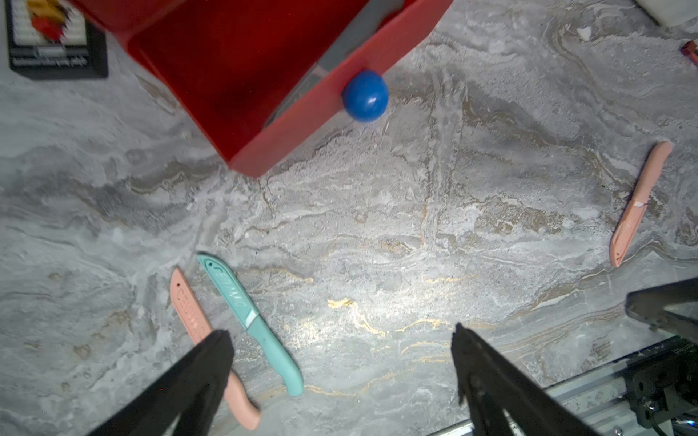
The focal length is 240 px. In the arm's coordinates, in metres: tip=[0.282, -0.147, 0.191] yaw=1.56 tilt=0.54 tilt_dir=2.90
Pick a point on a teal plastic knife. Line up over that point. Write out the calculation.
Teal plastic knife: pixel (231, 289)
Going straight down, the gripper lands at: (322, 265)
Offset right in the picture ≈ -0.095 m
Offset up in the picture ≈ -0.021 m
Picture right, in the arm's axes = (cos(yaw), sin(yaw)) = (cos(1.56), sin(1.56)) = (0.011, 1.000)
Picture up, in the arm's axes = (-sin(yaw), cos(yaw)) = (-1.000, 0.011)
Move = offset right · picture right + offset up · picture up = -0.095 · (0.011, 1.000) + (-0.021) · (-1.000, 0.011) = (0.020, -0.095) m
Goal = tip + move = (0.282, -0.147) + (0.020, -0.095) = (0.302, -0.242) m
Distance to move = √(0.020² + (-0.095)²) = 0.097 m
Lined up already (within 0.02 m)? 0.097 ≥ 0.02, so no
